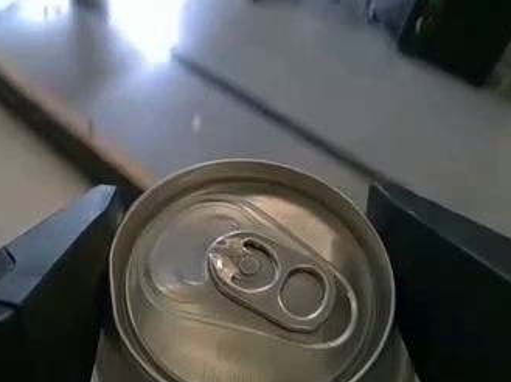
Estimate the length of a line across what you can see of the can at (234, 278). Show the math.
Actual span ≈ 5.1 cm
Endpoints: (109, 278), (392, 278)
Apparent span = 392 - 109 = 283 px
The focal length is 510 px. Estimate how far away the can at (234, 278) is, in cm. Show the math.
Distance = focal length · actual span / apparent span = 510 · 5.1 / 283 = 9.2 cm
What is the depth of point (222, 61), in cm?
236.9
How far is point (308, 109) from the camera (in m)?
2.17
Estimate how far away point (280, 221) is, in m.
0.10
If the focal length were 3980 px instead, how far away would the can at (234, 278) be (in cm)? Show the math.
Distance = focal length · actual span / apparent span = 3980 · 5.1 / 283 = 71.7 cm
